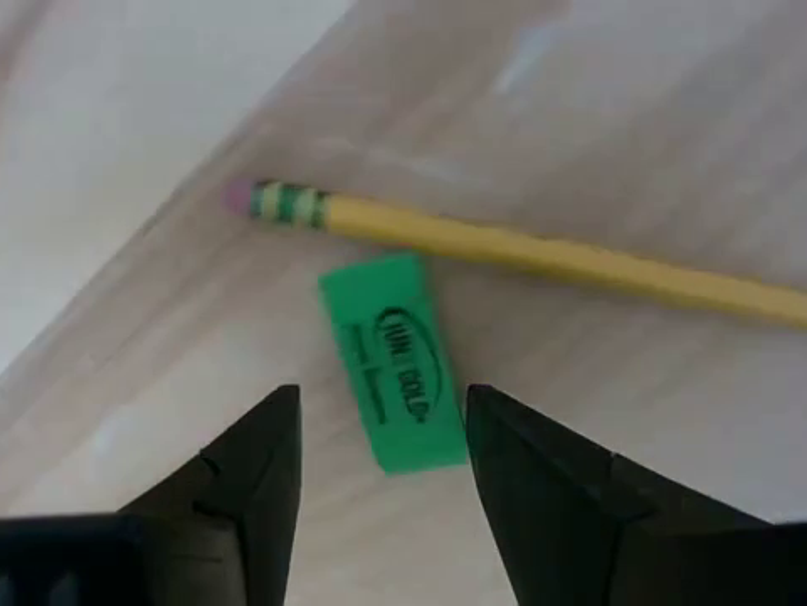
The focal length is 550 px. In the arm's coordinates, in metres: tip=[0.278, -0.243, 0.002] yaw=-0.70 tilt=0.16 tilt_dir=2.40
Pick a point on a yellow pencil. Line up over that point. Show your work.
Yellow pencil: pixel (281, 202)
Where the gripper would land: (388, 387)
Offset right in the image ~ -0.023 m
Offset up in the image ~ 0.038 m
Image right, in the arm's axes = (cos(yaw), sin(yaw)) = (cos(-0.70), sin(-0.70)) = (0.765, -0.644)
Image up, in the arm's axes = (-sin(yaw), cos(yaw)) = (0.644, 0.765)
Move = offset right * image right + offset up * image up = -0.023 * (0.765, -0.644) + 0.038 * (0.644, 0.765) = (0.007, 0.044) m
Target = tip + move = (0.278, -0.243) + (0.007, 0.044) = (0.285, -0.199) m
Length of the move = sqrt(0.007**2 + 0.044**2) = 0.045 m
Lined up before moving (within 0.02 m)? 0.045 >= 0.02, so no
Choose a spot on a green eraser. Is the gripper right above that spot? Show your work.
Green eraser: pixel (377, 302)
Where the gripper would land: (388, 387)
Offset right in the image ~ -0.003 m
Offset up in the image ~ 0.019 m
Image right, in the arm's axes = (cos(yaw), sin(yaw)) = (cos(-0.70), sin(-0.70)) = (0.765, -0.644)
Image up, in the arm's axes = (-sin(yaw), cos(yaw)) = (0.644, 0.765)
Move = offset right * image right + offset up * image up = -0.003 * (0.765, -0.644) + 0.019 * (0.644, 0.765) = (0.010, 0.016) m
Target = tip + move = (0.278, -0.243) + (0.010, 0.016) = (0.288, -0.227) m
Length of the move = sqrt(0.010**2 + 0.016**2) = 0.019 m
Lined up (within 0.02 m)? 0.019 < 0.02, so yes
